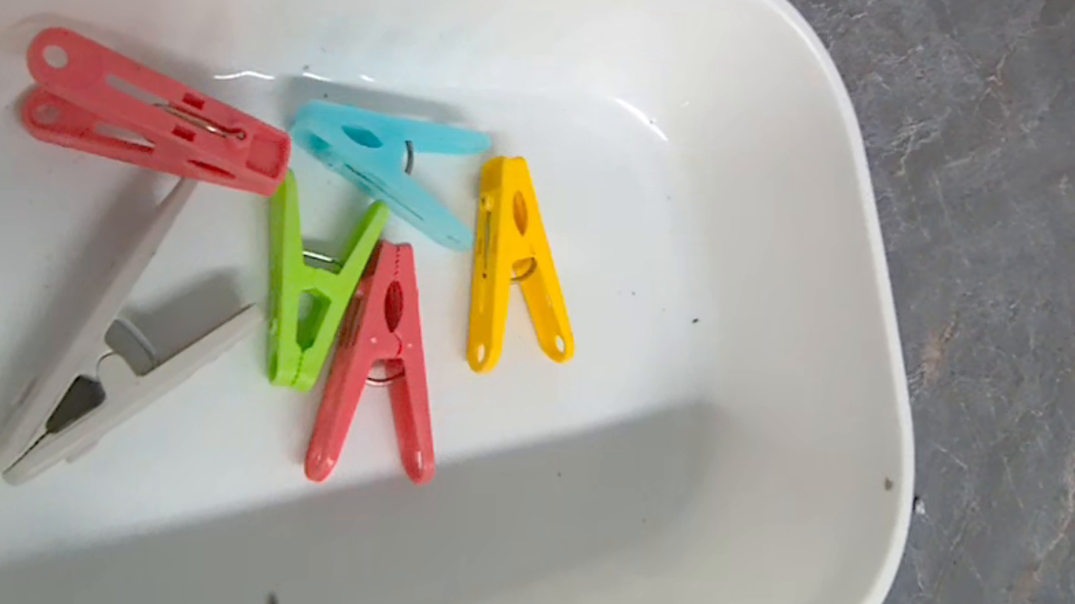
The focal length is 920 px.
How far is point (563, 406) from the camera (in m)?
0.263
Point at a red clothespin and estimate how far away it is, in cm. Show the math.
Pixel: (115, 110)
Edge pixels: (31, 73), (275, 188)
Span in pixels = sqrt((275 - 31)^2 + (188 - 73)^2) = 270 px
Actual span ≈ 5.2 cm
Distance from the camera = focal length * actual span / span in pixels = 920 * 5.2 / 270 = 17.7 cm
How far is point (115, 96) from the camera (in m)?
0.184
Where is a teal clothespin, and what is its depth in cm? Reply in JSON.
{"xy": [352, 137], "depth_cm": 23.4}
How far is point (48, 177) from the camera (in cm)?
19.8
